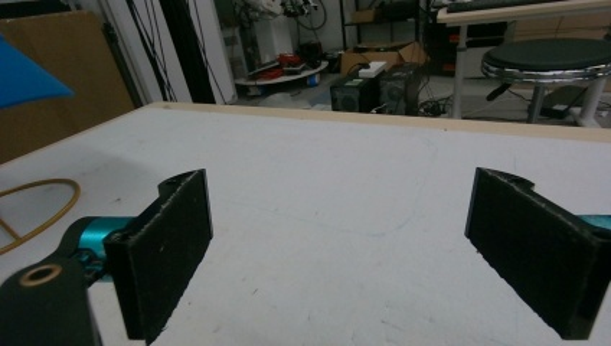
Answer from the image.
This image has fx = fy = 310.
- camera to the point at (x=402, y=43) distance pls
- 2.57m
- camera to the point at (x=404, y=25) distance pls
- 2.78m
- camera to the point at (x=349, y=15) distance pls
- 3.05m
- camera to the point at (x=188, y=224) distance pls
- 0.08m
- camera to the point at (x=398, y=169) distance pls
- 0.31m
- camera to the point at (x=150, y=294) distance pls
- 0.07m
